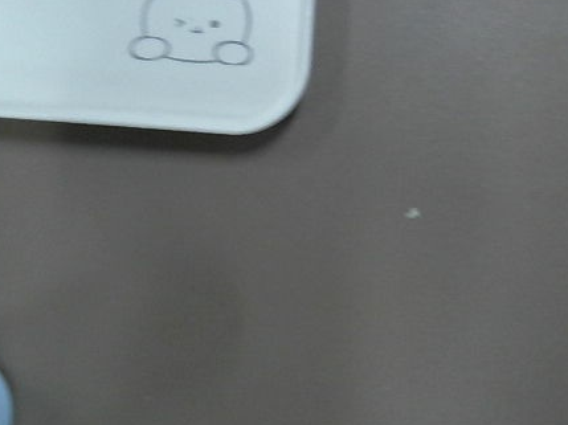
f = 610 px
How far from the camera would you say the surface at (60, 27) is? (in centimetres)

30.4 centimetres

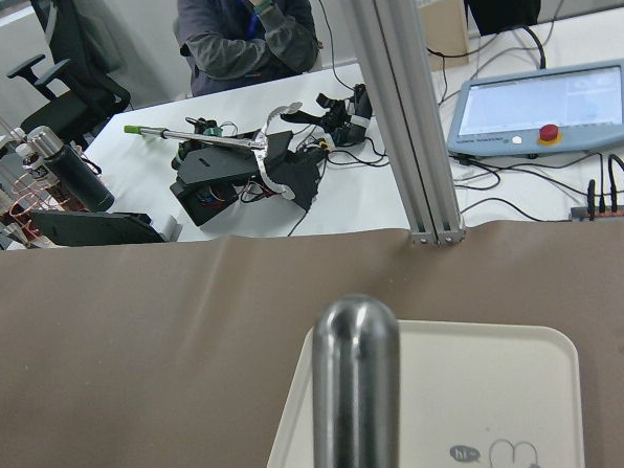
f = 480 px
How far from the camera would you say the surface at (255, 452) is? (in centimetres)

55.3 centimetres

